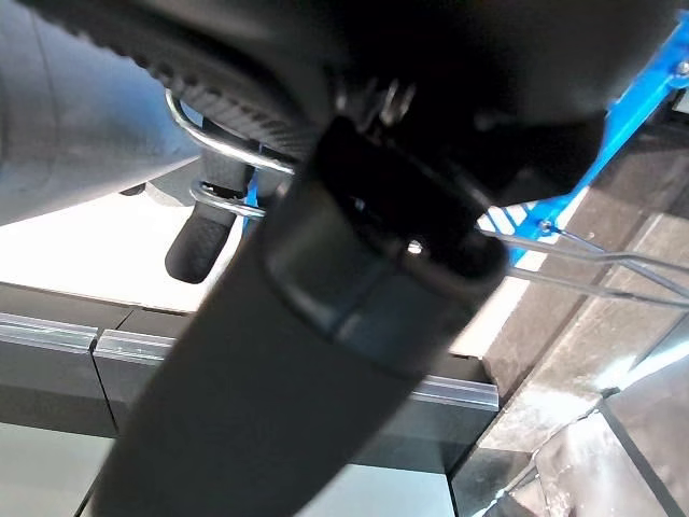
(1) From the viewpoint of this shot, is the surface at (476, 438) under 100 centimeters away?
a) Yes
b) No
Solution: a
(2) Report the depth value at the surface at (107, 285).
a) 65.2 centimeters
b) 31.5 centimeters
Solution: a
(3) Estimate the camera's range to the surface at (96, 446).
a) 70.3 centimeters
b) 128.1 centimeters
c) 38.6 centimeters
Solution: a
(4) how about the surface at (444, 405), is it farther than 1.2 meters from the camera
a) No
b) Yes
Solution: a
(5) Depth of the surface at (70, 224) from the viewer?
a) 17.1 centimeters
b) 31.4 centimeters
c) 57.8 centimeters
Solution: c
